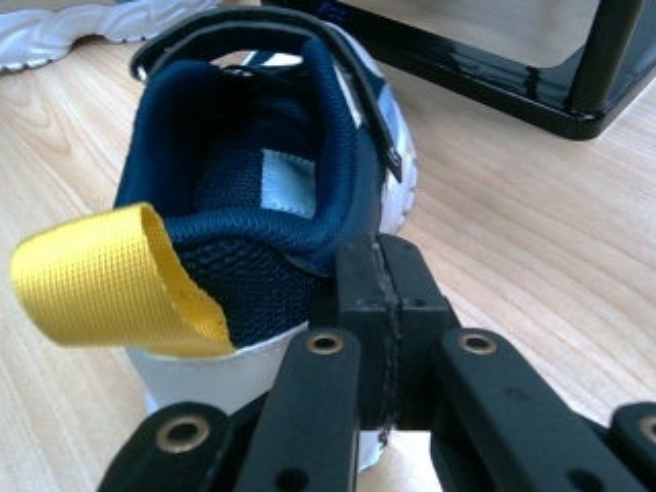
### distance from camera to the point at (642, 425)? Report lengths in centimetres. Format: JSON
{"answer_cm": 5.5}

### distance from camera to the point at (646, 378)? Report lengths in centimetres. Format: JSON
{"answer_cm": 14.8}

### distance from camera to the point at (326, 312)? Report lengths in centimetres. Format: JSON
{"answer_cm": 8.8}

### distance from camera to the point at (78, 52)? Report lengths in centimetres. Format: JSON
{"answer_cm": 35.3}

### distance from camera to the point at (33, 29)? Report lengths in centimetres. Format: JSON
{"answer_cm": 33.1}

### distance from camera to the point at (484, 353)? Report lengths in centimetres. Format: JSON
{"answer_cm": 6.8}

